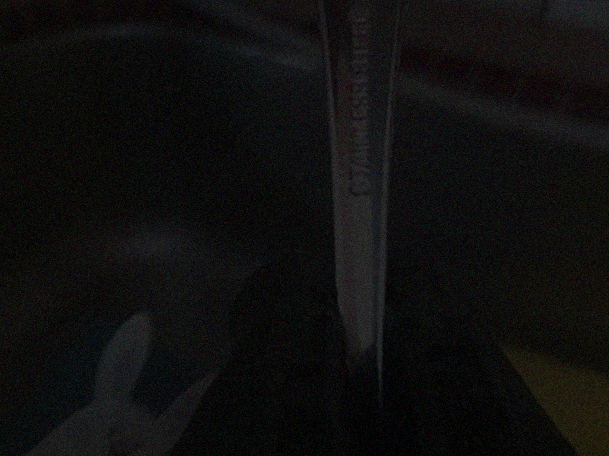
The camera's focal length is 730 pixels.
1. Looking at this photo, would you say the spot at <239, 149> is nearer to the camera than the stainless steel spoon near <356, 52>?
Nope.
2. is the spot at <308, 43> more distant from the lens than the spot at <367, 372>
Yep.
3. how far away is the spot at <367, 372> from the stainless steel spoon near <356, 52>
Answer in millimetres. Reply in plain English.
Looks like 42 mm.
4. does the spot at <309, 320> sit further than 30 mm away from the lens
Yep.
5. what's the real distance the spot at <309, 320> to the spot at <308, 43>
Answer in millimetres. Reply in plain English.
roughly 267 mm
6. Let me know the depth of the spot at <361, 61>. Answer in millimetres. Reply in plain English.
96 mm or so.
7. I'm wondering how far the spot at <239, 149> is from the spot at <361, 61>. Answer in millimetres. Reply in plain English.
The distance is about 281 mm.
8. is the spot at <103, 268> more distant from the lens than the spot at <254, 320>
Yep.
